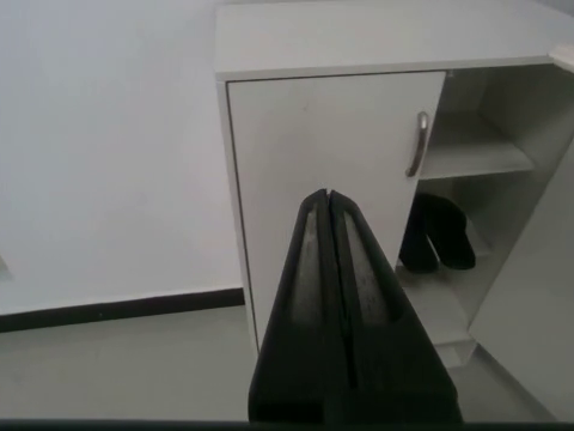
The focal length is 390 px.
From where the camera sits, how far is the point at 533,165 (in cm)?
73.7

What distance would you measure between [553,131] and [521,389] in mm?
750

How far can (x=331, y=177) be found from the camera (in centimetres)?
54.7

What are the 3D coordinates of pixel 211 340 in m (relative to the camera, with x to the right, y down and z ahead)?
(-0.223, 0.368, 1.149)

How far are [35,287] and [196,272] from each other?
43.7cm

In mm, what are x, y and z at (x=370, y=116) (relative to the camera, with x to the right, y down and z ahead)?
(105, -125, 491)

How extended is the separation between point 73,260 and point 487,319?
1.057 metres

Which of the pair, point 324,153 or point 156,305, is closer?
point 324,153

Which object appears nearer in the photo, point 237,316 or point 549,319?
point 549,319

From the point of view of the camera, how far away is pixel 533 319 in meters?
0.802

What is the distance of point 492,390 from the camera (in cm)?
104.5

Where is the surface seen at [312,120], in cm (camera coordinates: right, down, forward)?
(3.2, -11.7, 47.9)

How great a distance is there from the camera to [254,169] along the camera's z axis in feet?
1.676

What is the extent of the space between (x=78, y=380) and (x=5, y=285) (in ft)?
1.059

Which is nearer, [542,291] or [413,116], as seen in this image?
[413,116]

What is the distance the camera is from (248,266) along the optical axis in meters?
0.622

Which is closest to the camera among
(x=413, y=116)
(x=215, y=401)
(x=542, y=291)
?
(x=413, y=116)

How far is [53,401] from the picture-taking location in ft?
3.411

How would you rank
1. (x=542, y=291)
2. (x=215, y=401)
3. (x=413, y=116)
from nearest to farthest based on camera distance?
(x=413, y=116), (x=542, y=291), (x=215, y=401)

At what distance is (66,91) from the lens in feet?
2.448

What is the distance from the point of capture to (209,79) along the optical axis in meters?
0.763

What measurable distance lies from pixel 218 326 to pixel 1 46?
0.850 metres

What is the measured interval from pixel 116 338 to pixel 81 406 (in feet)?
0.636
